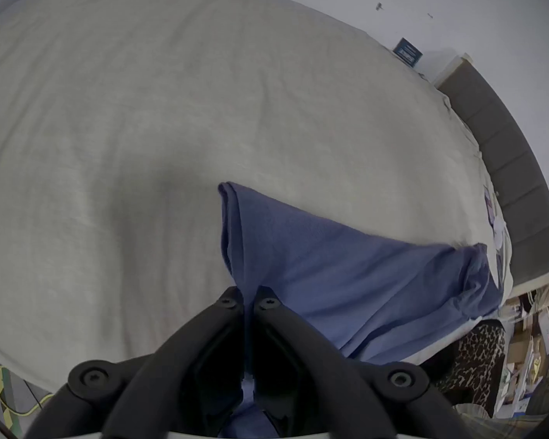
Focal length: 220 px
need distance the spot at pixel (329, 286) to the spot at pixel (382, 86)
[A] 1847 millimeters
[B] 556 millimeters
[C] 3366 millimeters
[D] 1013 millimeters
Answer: B
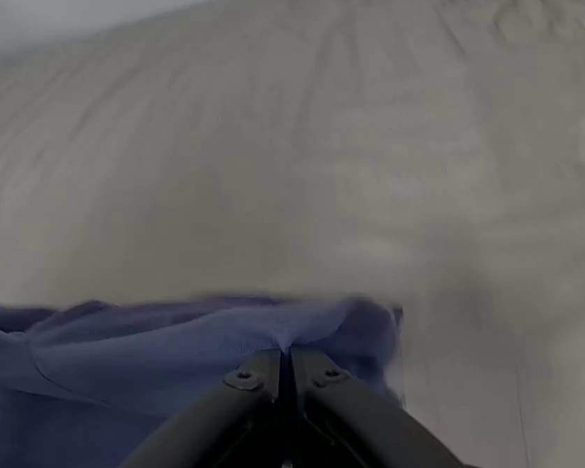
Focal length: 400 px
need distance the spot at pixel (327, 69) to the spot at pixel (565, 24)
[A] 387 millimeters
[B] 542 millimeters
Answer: A
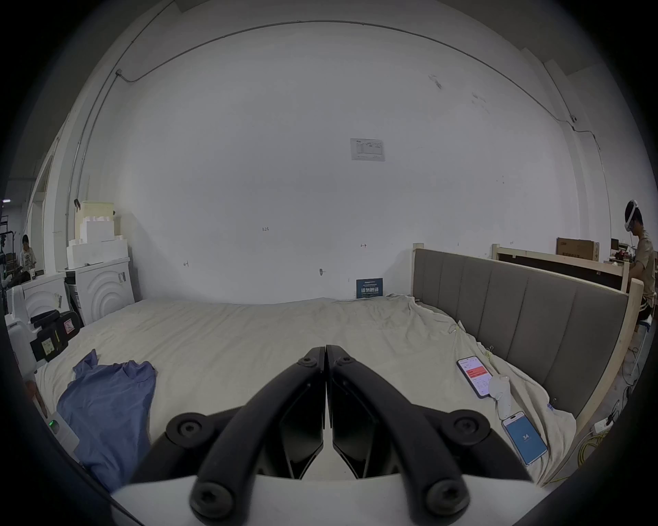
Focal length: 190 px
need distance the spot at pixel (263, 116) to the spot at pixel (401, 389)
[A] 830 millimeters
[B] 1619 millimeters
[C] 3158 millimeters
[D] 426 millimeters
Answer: B
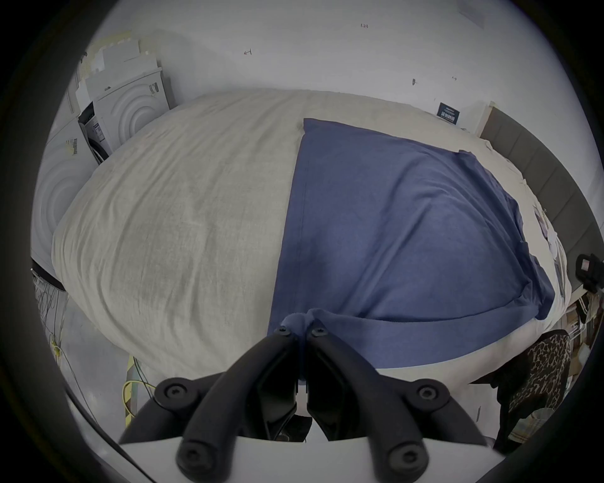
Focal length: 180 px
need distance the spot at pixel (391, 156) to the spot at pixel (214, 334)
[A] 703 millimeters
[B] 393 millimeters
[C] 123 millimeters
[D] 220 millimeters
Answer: B
